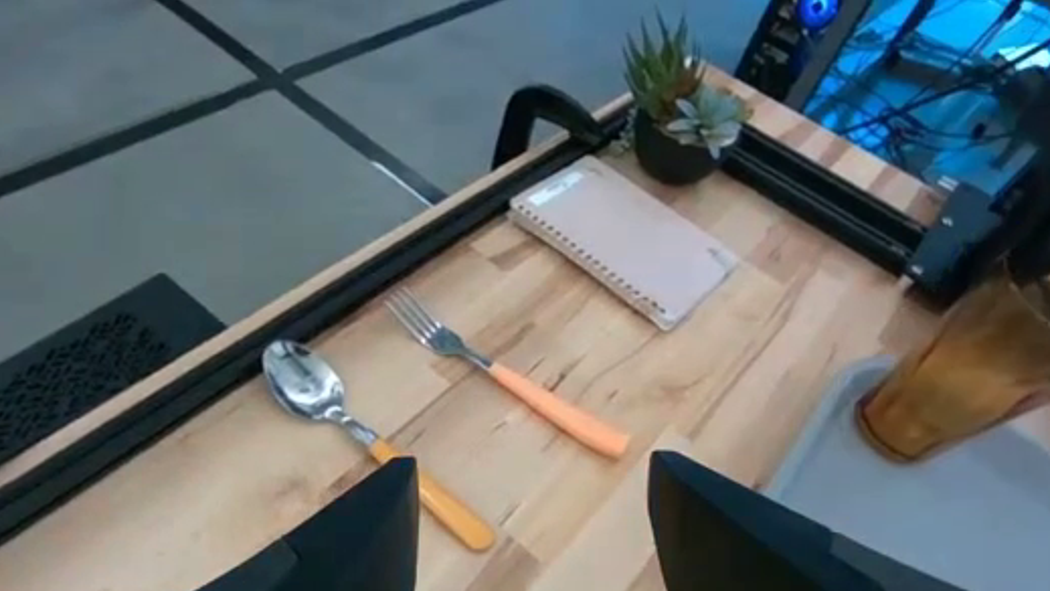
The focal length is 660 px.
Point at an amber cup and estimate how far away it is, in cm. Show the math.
Position in the image: (1016, 353)
Edges: (959, 302), (1008, 417)
Size in the image = √((1008 - 959)² + (417 - 302)²) = 125 px
Actual size ≈ 7.9 cm
Distance from the camera = focal length · actual size / size in the image = 660 · 7.9 / 125 = 41.7 cm
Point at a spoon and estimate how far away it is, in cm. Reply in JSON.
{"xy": [306, 385], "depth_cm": 43.7}
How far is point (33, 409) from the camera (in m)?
0.705
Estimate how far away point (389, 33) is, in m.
2.609
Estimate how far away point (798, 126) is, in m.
0.777
